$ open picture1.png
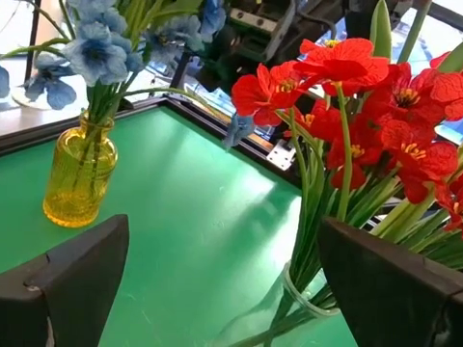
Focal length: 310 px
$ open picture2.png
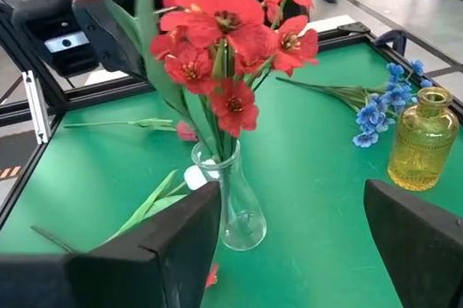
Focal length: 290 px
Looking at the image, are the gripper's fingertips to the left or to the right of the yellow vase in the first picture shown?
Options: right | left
right
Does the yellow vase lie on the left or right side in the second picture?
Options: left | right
right
